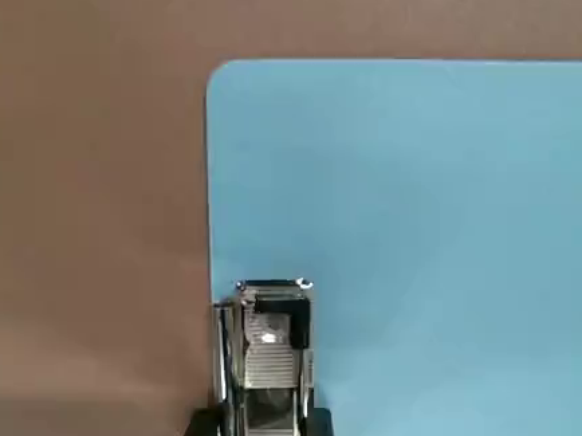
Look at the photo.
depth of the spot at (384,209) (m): 0.149
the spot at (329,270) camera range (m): 0.150
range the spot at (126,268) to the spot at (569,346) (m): 0.134
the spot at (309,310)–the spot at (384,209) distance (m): 0.036
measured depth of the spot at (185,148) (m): 0.145
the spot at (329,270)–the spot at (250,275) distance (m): 0.023
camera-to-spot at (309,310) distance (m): 0.144
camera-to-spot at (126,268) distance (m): 0.147
